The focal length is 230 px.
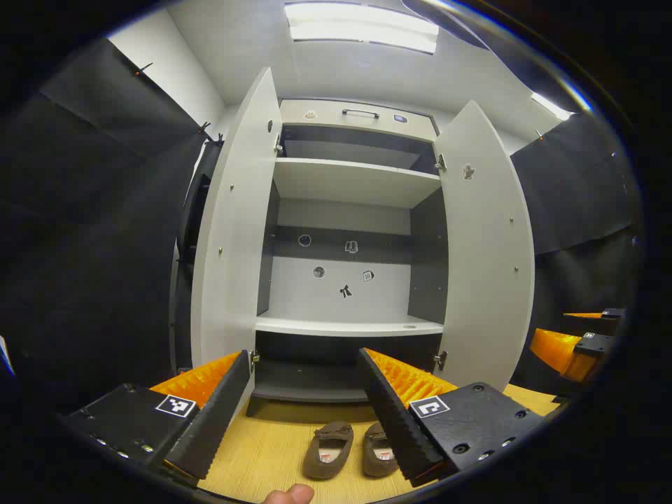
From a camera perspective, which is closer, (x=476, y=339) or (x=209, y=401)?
(x=209, y=401)

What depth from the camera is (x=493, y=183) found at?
364mm

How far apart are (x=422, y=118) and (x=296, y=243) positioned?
700 mm

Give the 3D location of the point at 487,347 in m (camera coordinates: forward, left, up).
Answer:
(0.349, -0.325, -0.221)

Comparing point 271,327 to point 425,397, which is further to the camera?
point 271,327

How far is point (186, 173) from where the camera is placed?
99.7 cm

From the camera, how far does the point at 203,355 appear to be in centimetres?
19.2

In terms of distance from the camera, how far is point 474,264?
44.4cm

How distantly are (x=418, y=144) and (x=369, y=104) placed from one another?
23.1 centimetres

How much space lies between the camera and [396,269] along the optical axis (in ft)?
2.632

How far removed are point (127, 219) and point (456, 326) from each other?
3.964ft

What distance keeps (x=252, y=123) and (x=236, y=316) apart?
38.0cm

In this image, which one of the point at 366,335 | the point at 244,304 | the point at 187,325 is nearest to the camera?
the point at 244,304

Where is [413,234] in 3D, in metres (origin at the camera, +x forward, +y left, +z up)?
(0.807, -0.293, 0.076)

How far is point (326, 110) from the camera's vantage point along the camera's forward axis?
0.591 metres

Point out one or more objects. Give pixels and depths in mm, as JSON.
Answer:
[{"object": "open shoe cabinet", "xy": [348, 181], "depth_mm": 637}]

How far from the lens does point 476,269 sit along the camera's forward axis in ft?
1.431

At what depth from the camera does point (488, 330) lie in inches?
14.17
